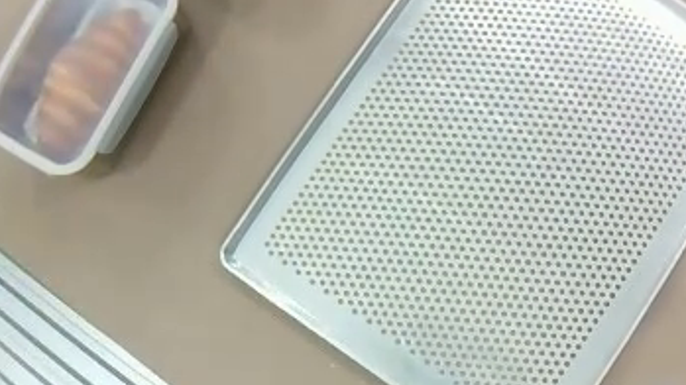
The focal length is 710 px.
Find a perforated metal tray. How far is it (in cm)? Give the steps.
Pixel: (494, 191)
Edge pixels: (350, 65), (662, 281)
Span in the image = sqrt((662 - 350)^2 + (281 - 65)^2) = 379 px
Physical span: about 30.9 cm
Depth = focal length * physical span / span in the image = 710 * 30.9 / 379 = 57.9 cm
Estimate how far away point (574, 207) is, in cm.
54.3
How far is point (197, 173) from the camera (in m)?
0.591
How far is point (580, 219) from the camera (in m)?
0.542
